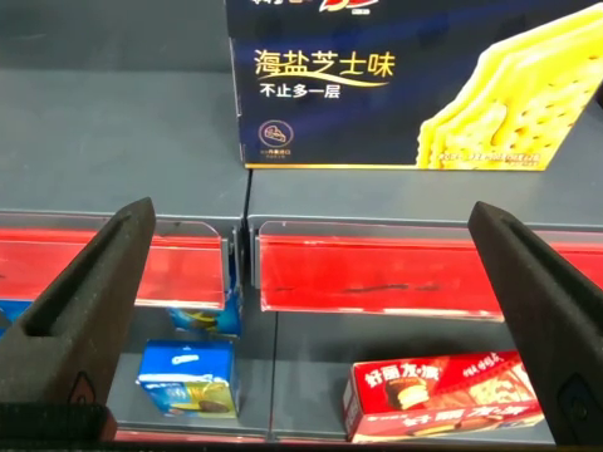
The camera sees the dark blue cracker box @ column 425, row 82 at a depth of 187 millimetres.
The straight-line distance between the dark blue cracker box @ column 425, row 82 and the surface at column 569, row 327 is 135 millimetres.
The surface at column 451, row 60 lies at roughly 179 millimetres from the camera.
The red box @ column 451, row 396 has a depth from the camera of 451 millimetres.
Seen from the camera, the surface at column 569, row 327 lies at a depth of 82 millimetres.
Measured from the camera, the surface at column 323, row 111 is 198 millimetres away.
Of the surface at column 490, row 377 and the surface at column 82, row 345, the one farther from the camera is the surface at column 490, row 377.
The range from the camera to the surface at column 155, row 138 is 240 millimetres.
